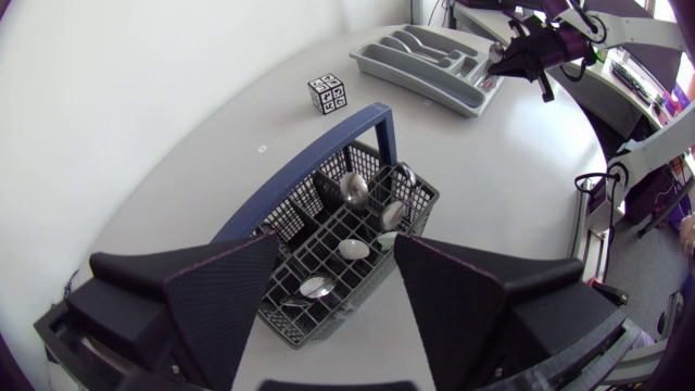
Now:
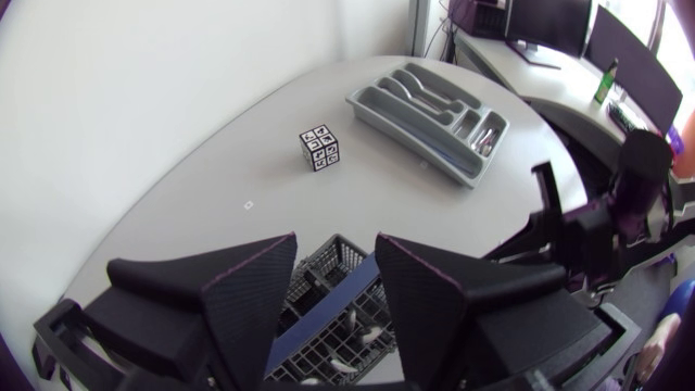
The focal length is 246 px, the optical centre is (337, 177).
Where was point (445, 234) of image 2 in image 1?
[455, 157]
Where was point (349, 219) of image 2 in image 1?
hidden
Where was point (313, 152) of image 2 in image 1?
[321, 94]
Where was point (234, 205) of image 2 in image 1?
[248, 150]
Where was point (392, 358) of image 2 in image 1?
hidden
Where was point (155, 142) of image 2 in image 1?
[173, 107]
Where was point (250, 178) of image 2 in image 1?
[263, 127]
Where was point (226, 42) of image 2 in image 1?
[237, 16]
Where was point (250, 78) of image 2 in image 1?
[261, 49]
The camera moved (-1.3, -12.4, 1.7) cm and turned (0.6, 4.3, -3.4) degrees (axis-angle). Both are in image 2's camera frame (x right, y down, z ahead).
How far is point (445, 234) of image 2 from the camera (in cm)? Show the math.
Same point in image 1: (455, 157)
Lens distortion: too large to triangulate
Depth ≈ 41.5 cm
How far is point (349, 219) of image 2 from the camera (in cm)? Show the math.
Same point in image 1: hidden, so can't triangulate
Depth ≈ 44.7 cm
